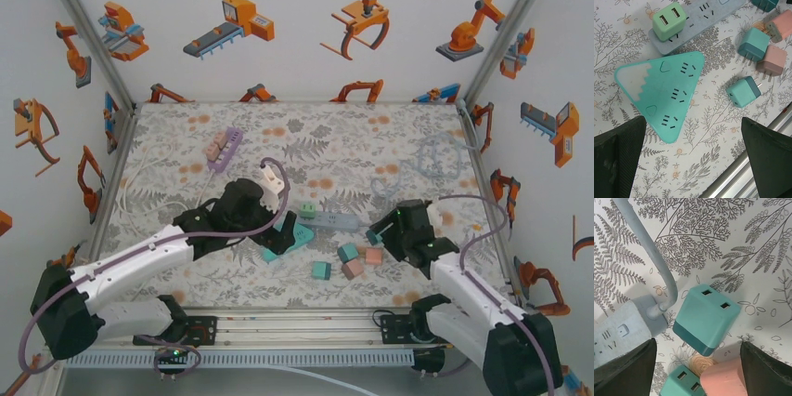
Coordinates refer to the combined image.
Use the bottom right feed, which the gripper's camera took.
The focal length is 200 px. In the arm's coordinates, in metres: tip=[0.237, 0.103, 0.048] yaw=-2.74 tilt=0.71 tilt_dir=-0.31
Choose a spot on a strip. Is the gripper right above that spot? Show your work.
Strip: pixel (618, 331)
Spot straight below the gripper: (705, 340)
Error right in the picture: about -0.104 m
Error up in the picture: about -0.021 m (as if seen from straight overhead; perspective puts the point's pixel above the landing spot)
Picture right, in the arm's axes = (cos(yaw), sin(yaw)) = (cos(-2.74), sin(-2.74)) = (-0.920, -0.391)
Picture up, in the arm's axes = (-sin(yaw), cos(yaw)) = (0.391, -0.920)
Move = error right * picture right + error up * picture up = -0.104 * (-0.920, -0.391) + (-0.021) * (0.391, -0.920) = (0.087, 0.060) m
New position = tip + move = (0.237, 0.103) + (0.087, 0.060) = (0.324, 0.163) m
Distance to move = sqrt(0.087^2 + 0.060^2) = 0.106 m
Lined up (within 0.02 m)? 0.106 >= 0.02, so no
